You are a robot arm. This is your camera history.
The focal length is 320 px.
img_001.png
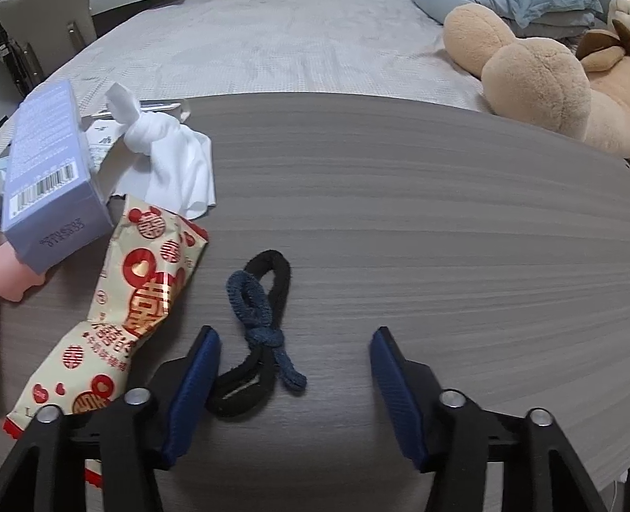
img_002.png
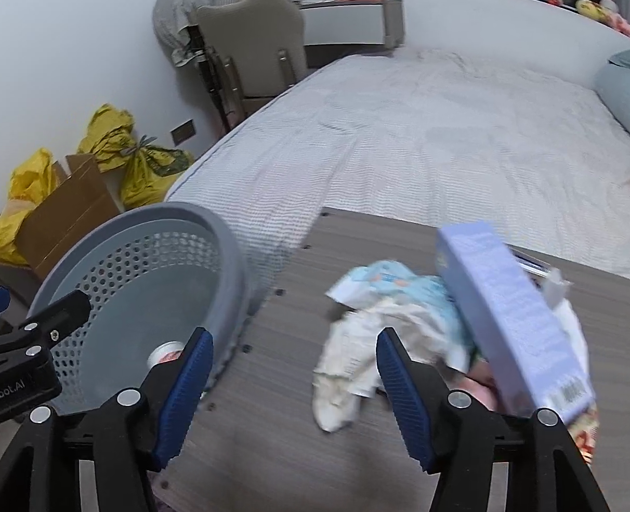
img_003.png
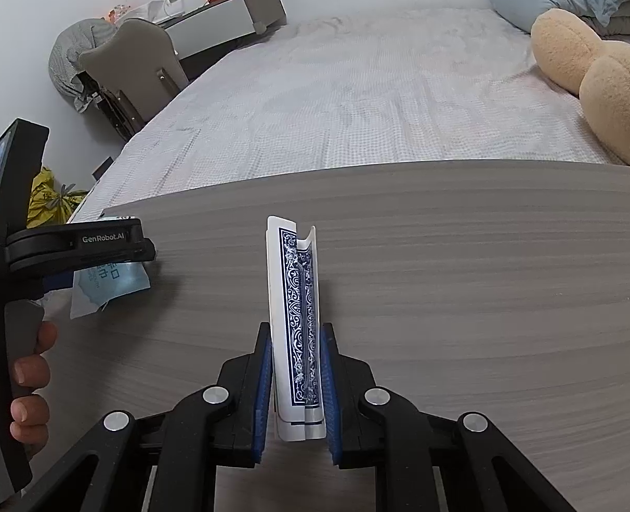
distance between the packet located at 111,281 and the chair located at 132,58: 47.7 in
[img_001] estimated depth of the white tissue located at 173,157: 6.2 in
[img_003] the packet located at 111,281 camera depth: 7.5 in
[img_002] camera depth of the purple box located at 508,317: 6.2 in
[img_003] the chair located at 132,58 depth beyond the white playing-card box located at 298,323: 31.4 in
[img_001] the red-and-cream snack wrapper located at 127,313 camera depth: 4.3 in
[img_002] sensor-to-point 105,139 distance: 39.0 in
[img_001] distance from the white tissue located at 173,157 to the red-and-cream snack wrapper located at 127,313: 3.5 in
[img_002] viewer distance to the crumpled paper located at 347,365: 7.1 in
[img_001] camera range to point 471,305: 5.4 in
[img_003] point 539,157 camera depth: 12.9 in
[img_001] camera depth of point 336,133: 8.1 in
